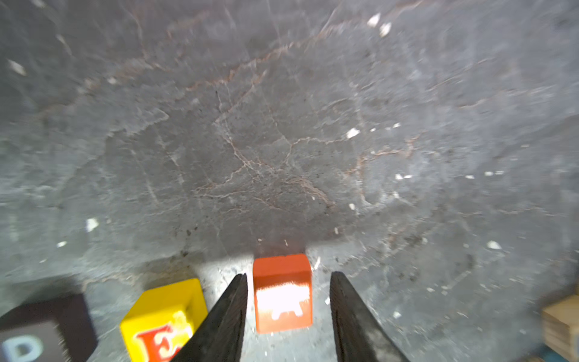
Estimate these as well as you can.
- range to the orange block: 0.10 m
